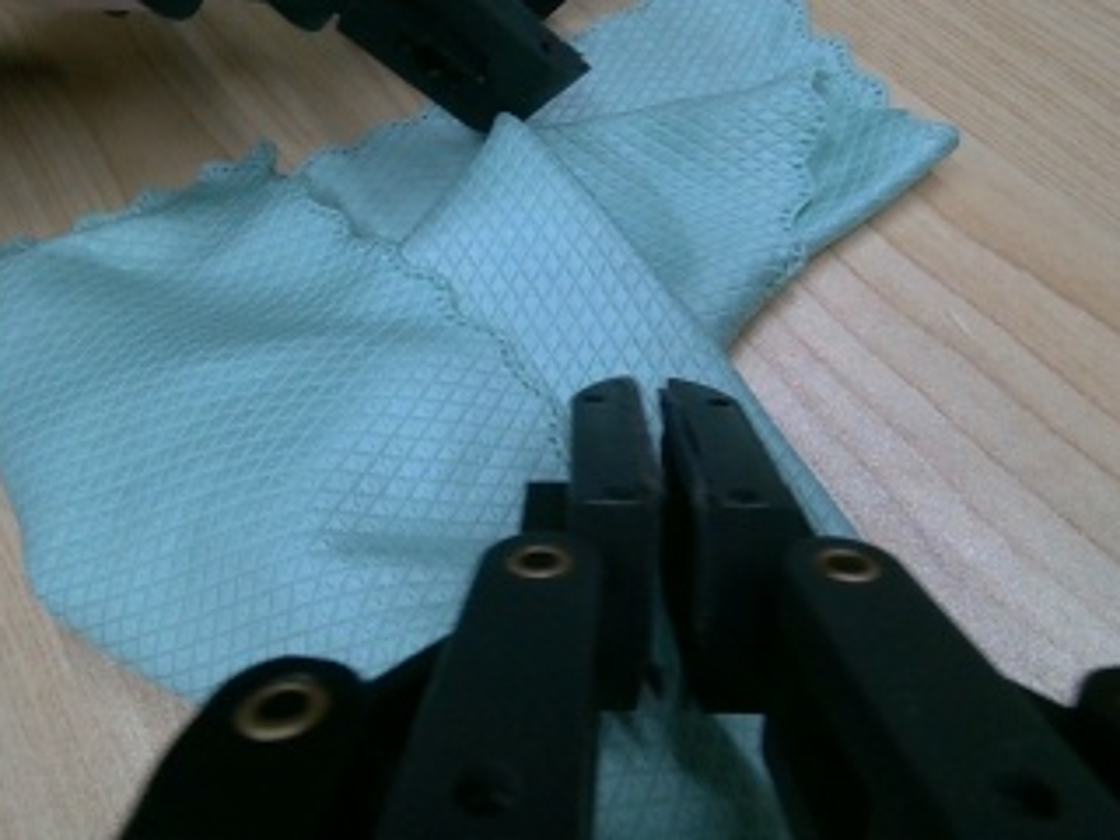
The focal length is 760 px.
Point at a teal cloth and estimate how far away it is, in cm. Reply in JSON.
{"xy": [285, 358], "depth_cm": 10.9}
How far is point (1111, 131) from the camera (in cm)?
14.5
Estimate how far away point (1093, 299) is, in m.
0.129
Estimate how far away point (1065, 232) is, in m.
0.135
